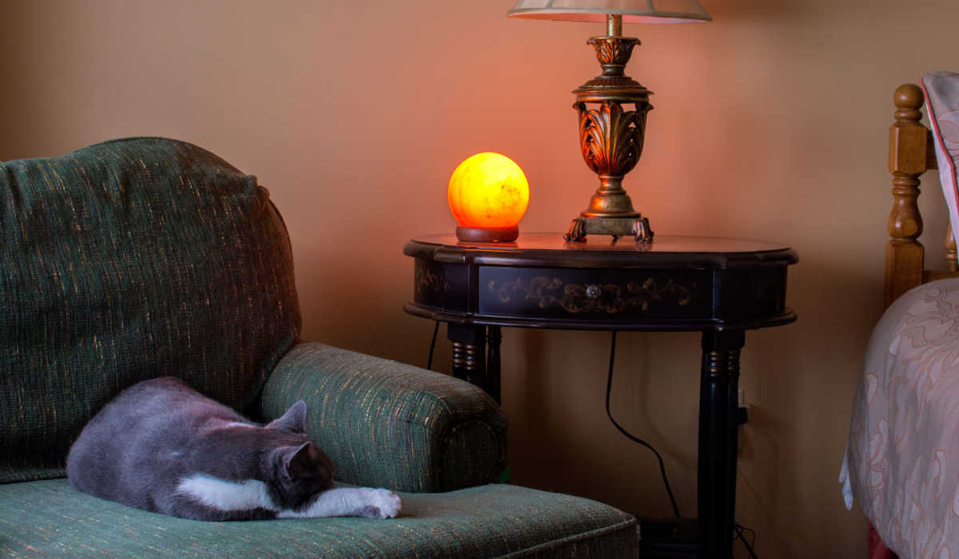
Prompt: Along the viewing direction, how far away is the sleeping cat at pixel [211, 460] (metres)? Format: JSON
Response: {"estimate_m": 1.963}

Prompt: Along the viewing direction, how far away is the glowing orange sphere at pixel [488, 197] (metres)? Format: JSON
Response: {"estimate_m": 2.544}

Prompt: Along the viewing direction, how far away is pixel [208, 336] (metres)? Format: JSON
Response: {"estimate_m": 2.313}

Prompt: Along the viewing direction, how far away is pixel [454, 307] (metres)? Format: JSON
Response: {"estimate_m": 2.500}

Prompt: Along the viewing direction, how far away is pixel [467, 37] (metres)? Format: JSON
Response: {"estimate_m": 2.932}

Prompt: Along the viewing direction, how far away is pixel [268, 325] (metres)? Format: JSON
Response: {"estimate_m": 2.391}

